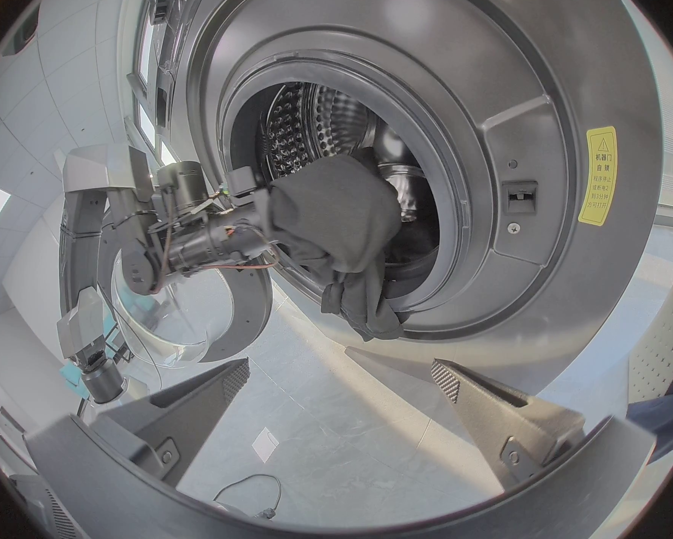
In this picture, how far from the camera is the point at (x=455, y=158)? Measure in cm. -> 9.3 cm
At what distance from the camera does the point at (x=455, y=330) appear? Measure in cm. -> 21.2 cm
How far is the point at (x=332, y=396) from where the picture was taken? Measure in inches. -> 20.3 in
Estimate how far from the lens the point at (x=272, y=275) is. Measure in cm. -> 47.2 cm
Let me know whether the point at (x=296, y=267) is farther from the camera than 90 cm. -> no
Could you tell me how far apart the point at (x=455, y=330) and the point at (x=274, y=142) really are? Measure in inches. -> 14.4 in
